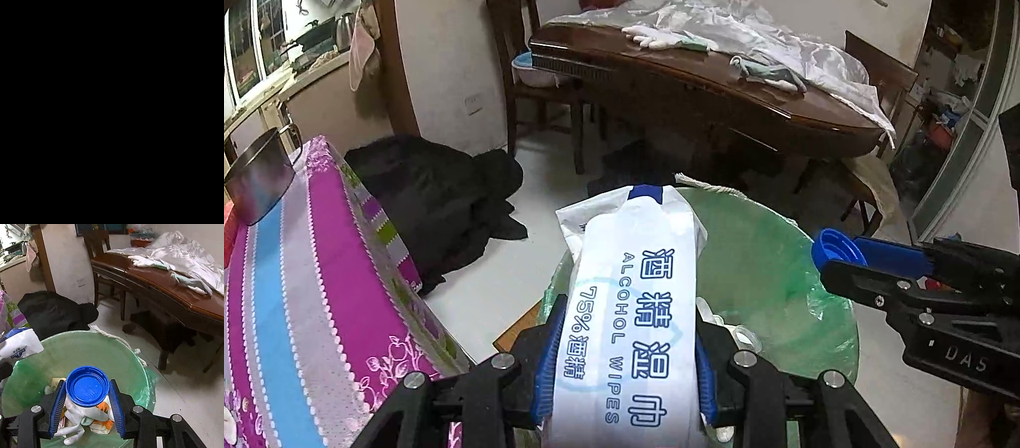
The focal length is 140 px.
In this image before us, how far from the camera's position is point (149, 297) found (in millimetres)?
473

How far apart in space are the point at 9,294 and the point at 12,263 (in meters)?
0.407

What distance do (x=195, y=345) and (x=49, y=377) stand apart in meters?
1.410

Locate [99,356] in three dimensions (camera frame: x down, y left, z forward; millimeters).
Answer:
(43, 26, 284)

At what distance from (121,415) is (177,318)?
0.399 meters

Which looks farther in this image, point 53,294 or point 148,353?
point 53,294

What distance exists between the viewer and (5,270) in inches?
41.87

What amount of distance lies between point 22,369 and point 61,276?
4.556ft

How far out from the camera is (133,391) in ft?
0.725

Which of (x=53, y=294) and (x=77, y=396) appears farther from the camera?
(x=53, y=294)

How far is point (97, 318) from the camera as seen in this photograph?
1.530 m

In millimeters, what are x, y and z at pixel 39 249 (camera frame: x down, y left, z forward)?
(-911, 671, 1023)

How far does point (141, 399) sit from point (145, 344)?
3.624 ft

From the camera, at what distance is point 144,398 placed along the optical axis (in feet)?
0.575

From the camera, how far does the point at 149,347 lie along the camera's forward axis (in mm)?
1223

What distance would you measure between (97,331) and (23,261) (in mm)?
1584

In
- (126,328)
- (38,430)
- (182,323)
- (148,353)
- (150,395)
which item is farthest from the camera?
(126,328)

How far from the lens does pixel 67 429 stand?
0.692 ft

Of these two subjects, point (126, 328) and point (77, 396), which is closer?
point (77, 396)

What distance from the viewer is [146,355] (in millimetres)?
1160

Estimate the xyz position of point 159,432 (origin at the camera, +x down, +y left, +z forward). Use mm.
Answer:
(55, -32, 62)

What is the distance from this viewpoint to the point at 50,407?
0.072 meters

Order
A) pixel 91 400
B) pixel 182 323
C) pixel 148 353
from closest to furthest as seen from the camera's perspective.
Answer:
pixel 91 400
pixel 182 323
pixel 148 353
